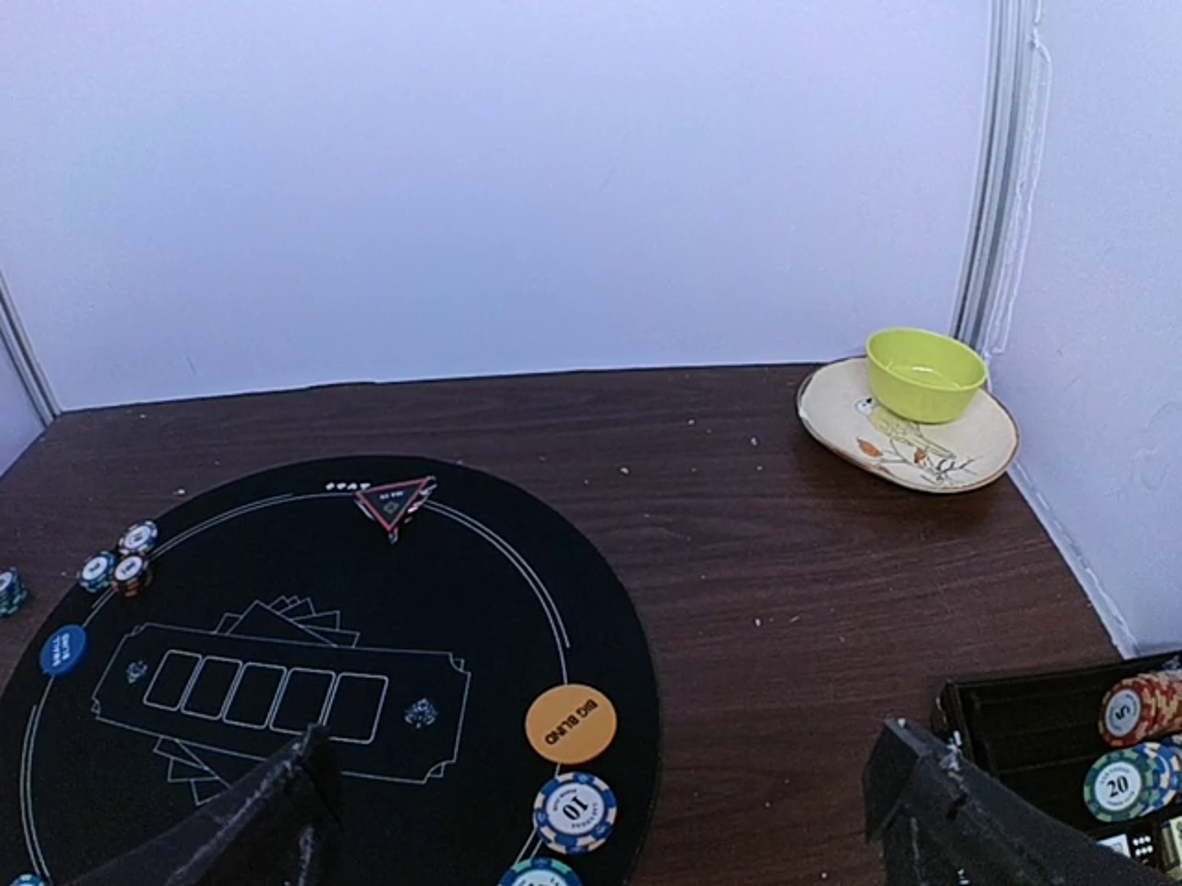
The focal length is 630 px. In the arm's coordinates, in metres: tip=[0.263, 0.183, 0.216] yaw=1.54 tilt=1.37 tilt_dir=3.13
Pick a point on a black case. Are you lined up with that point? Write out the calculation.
Black case: pixel (1035, 728)
Where the gripper would land if lowered straight down: below the picture
Error right in the picture ≈ 0.218 m
Error up in the picture ≈ 0.078 m
Picture right, in the arm's axes = (cos(yaw), sin(yaw)) = (cos(1.54), sin(1.54)) = (0.031, 1.000)
Picture up, in the arm's axes = (-sin(yaw), cos(yaw)) = (-1.000, 0.031)
Move = error right * picture right + error up * picture up = 0.218 * (0.031, 1.000) + 0.078 * (-1.000, 0.031) = (-0.071, 0.220) m
Target = tip + move = (0.263, 0.183) + (-0.071, 0.220) = (0.192, 0.403) m
Length of the move = sqrt((-0.071)^2 + 0.220^2) = 0.231 m
Lined up (within 0.02 m)? 0.231 >= 0.02, so no
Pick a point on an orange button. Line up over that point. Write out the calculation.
Orange button: pixel (569, 722)
Where the gripper would land if lowered straight down: below the picture
Error right in the picture ≈ -0.036 m
Error up in the picture ≈ 0.123 m
Picture right, in the arm's axes = (cos(yaw), sin(yaw)) = (cos(1.54), sin(1.54)) = (0.031, 1.000)
Picture up, in the arm's axes = (-sin(yaw), cos(yaw)) = (-1.000, 0.031)
Move = error right * picture right + error up * picture up = -0.036 * (0.031, 1.000) + 0.123 * (-1.000, 0.031) = (-0.124, -0.032) m
Target = tip + move = (0.263, 0.183) + (-0.124, -0.032) = (0.139, 0.151) m
Length of the move = sqrt((-0.124)^2 + (-0.032)^2) = 0.128 m
Already lined up (within 0.02 m)? 0.128 >= 0.02, so no
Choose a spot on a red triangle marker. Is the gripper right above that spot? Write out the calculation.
Red triangle marker: pixel (396, 501)
Where the gripper would land if lowered straight down: below the picture
Error right in the picture ≈ -0.180 m
Error up in the picture ≈ 0.313 m
Picture right, in the arm's axes = (cos(yaw), sin(yaw)) = (cos(1.54), sin(1.54)) = (0.031, 1.000)
Picture up, in the arm's axes = (-sin(yaw), cos(yaw)) = (-1.000, 0.031)
Move = error right * picture right + error up * picture up = -0.180 * (0.031, 1.000) + 0.313 * (-1.000, 0.031) = (-0.319, -0.170) m
Target = tip + move = (0.263, 0.183) + (-0.319, -0.170) = (-0.056, 0.013) m
Length of the move = sqrt((-0.319)^2 + (-0.170)^2) = 0.361 m
Lined up (within 0.02 m)? 0.361 >= 0.02, so no
